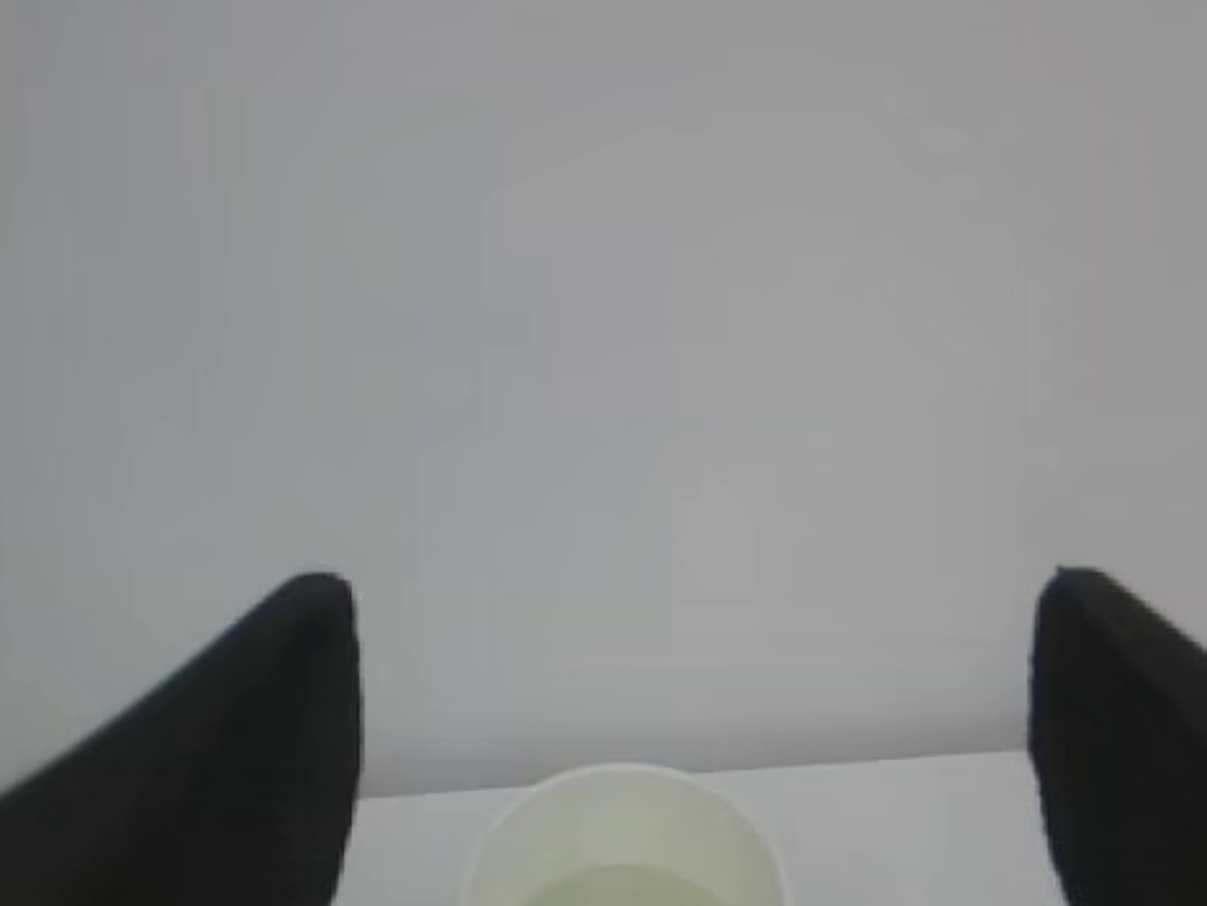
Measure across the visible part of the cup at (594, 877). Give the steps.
Physical size ≈ 8.5 cm
Edges: (466, 877), (784, 877)
Size in pixels = 784 - 466 = 318 px
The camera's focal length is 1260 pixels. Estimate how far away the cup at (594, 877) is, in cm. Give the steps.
Depth = focal length × physical size / size in pixels = 1260 × 8.5 / 318 = 33.7 cm
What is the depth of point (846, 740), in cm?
55.3
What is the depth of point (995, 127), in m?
0.434
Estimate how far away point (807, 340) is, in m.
0.460
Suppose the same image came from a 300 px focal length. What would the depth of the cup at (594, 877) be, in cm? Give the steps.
Depth = focal length × physical size / size in pixels = 300 × 8.5 / 318 = 8.0 cm
